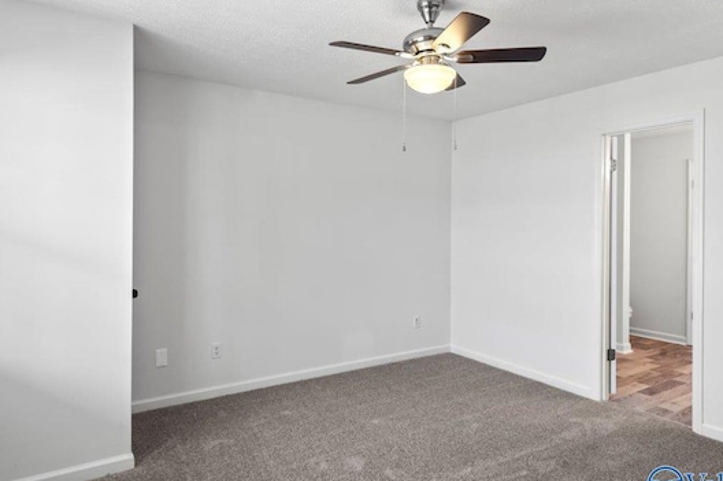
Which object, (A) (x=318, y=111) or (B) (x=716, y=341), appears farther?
(A) (x=318, y=111)

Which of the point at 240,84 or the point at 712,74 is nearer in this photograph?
the point at 712,74

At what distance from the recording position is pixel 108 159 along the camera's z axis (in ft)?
8.36

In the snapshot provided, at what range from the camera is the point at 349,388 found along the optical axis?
397cm

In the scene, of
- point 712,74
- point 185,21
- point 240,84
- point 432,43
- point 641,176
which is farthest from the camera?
point 641,176

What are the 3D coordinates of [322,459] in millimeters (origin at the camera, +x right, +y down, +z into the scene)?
(-228, 1262, 2803)

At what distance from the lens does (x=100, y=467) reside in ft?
8.43

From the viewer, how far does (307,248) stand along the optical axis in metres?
4.19

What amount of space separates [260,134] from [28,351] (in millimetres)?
2260

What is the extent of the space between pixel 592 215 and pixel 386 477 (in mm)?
2539

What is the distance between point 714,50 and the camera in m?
2.96

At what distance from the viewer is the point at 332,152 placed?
14.1 ft

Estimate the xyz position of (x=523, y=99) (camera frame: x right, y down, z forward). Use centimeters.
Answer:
(141, -123, 417)

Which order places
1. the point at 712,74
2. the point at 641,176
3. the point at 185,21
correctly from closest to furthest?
1. the point at 185,21
2. the point at 712,74
3. the point at 641,176

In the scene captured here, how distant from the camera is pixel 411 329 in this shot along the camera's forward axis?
485 centimetres

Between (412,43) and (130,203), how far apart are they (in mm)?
1731

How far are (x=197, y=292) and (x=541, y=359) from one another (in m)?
2.96

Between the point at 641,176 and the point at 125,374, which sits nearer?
the point at 125,374

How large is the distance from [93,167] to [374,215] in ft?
8.52

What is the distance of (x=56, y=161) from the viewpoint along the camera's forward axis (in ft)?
7.91

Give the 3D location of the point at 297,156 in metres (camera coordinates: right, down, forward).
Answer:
(-0.56, -0.73, 4.12)

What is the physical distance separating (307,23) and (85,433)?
250cm

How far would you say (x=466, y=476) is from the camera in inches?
104
